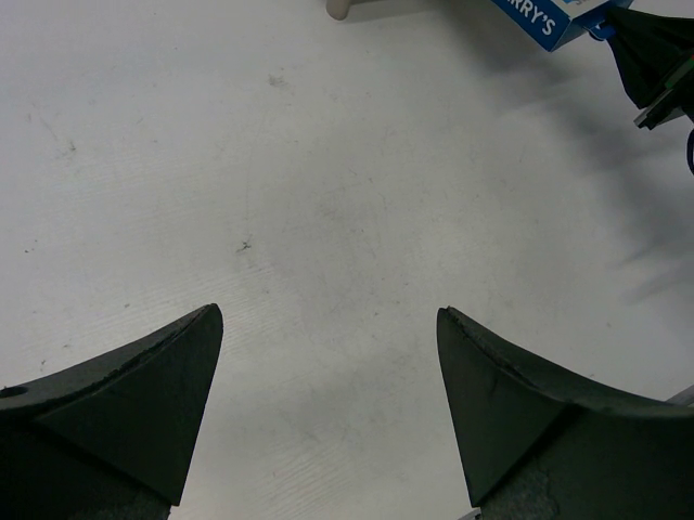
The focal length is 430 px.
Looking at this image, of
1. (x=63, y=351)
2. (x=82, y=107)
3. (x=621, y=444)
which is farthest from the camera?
(x=82, y=107)

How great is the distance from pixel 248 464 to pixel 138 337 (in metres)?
0.135

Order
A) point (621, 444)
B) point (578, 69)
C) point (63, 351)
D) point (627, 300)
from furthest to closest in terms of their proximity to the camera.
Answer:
point (578, 69), point (627, 300), point (63, 351), point (621, 444)

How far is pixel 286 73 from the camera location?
0.422 metres

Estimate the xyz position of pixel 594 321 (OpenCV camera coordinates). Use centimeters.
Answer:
(26.0, 5.9, 43.9)

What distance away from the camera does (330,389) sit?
1.198 ft

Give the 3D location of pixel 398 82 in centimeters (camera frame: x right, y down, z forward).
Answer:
(5.7, -19.3, 45.0)

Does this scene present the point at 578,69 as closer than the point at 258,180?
No

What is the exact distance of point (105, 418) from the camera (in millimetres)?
77

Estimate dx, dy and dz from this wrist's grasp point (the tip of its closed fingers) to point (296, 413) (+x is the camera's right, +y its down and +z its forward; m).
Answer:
(-0.035, 0.107, 0.205)

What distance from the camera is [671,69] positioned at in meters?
0.338

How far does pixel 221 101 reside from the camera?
0.400 meters

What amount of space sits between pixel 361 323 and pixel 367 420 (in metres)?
0.084

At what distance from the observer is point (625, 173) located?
0.493m

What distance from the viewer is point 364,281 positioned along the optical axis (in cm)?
39.3

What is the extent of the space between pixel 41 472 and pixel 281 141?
0.375m

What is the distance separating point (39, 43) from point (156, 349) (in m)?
0.416

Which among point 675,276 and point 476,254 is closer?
point 476,254

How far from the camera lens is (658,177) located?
504 mm

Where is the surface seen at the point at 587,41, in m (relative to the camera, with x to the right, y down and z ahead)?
(0.303, -0.279, 0.526)

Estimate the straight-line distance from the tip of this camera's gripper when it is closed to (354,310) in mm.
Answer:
237

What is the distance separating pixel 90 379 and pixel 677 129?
2.206ft

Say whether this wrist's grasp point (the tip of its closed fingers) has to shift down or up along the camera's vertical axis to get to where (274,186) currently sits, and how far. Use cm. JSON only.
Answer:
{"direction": "up", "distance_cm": 8.9}

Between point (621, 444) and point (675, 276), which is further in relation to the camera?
point (675, 276)

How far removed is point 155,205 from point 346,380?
0.735 ft

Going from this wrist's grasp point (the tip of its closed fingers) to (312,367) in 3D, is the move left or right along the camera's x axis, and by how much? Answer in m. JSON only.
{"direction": "left", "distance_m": 0.022}

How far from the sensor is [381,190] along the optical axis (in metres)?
0.417
